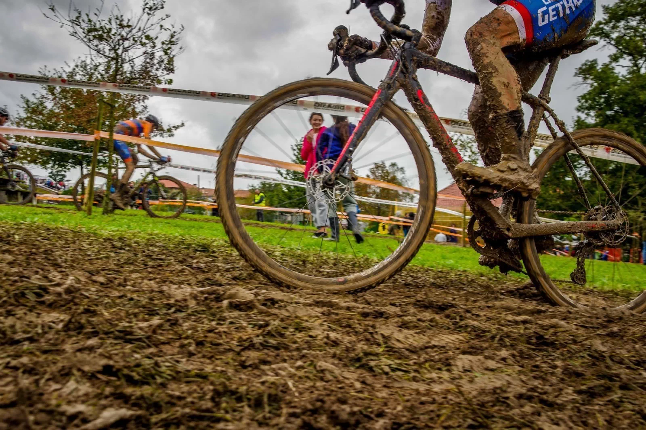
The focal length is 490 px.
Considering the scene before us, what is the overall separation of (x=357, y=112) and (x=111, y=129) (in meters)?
6.61

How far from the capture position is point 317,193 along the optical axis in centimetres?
284

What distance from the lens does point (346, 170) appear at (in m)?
2.87

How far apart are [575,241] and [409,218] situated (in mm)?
4118

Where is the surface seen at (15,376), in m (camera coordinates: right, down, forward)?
(-0.82, 0.43, 1.29)

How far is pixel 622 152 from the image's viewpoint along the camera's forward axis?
11.7 ft

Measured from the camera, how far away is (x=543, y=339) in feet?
7.45

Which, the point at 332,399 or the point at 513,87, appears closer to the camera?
the point at 332,399

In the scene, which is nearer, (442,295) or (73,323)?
(73,323)

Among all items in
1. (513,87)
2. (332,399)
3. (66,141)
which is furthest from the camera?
(66,141)

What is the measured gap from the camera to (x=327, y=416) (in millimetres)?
1318

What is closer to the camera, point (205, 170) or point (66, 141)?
point (205, 170)

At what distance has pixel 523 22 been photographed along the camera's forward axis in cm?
281

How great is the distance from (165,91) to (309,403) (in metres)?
6.69

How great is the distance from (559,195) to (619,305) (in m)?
1.97

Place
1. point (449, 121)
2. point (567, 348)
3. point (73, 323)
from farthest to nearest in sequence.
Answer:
point (449, 121) > point (567, 348) > point (73, 323)

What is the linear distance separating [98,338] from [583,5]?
10.5 feet

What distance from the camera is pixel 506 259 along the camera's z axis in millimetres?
3141

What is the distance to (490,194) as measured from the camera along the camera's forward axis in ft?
9.66

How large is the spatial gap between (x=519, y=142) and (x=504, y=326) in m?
1.14

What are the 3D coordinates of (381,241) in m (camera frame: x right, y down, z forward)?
(0.54, 0.24, 4.46)

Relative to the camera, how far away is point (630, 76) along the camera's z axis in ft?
84.4

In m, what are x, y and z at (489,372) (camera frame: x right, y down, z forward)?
(0.62, 0.58, 1.80)
